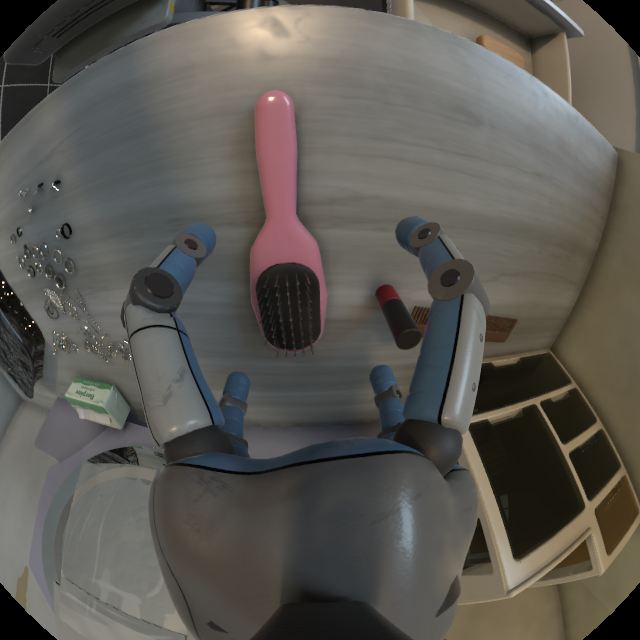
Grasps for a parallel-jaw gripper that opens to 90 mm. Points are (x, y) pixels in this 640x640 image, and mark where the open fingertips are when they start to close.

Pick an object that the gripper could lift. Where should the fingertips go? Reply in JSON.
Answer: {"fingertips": [[242, 256], [335, 269]]}

